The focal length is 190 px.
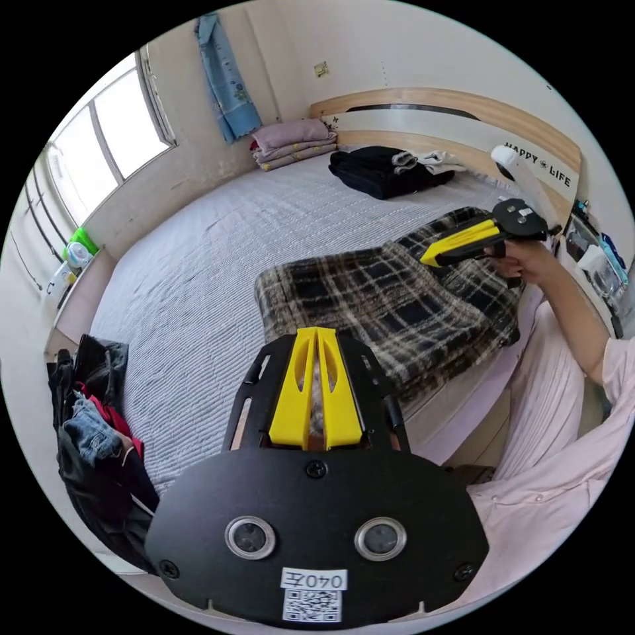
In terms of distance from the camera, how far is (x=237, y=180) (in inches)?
54.67

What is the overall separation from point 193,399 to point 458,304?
517 millimetres

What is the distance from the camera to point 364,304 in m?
0.302

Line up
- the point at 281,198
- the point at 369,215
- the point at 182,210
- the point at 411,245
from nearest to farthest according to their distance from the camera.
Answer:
the point at 411,245
the point at 369,215
the point at 281,198
the point at 182,210

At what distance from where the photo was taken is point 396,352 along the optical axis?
0.790 feet

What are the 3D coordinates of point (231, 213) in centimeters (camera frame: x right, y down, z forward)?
(-47.7, -58.2, 82.6)

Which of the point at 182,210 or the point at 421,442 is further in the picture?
the point at 182,210

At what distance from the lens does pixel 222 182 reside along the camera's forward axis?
1.474m

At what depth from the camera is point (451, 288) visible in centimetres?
30.4

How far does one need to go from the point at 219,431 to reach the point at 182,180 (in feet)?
7.383

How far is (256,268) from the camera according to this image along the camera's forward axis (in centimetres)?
48.7

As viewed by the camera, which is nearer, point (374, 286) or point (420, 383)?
point (420, 383)

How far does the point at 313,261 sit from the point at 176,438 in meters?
0.445

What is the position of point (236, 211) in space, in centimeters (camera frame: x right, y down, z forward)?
(-45.0, -58.9, 82.5)

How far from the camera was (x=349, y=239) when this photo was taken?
0.486 meters

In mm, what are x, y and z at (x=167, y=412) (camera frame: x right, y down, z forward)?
(-337, 196, 295)

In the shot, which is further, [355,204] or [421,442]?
[355,204]

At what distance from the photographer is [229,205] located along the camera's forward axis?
92.6 centimetres

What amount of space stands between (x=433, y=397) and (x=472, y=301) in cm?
18.7

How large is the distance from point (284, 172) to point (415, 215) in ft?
3.820

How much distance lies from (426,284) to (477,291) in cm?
11.3

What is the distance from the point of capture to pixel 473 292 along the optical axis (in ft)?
0.928

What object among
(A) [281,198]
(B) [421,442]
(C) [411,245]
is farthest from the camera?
(A) [281,198]
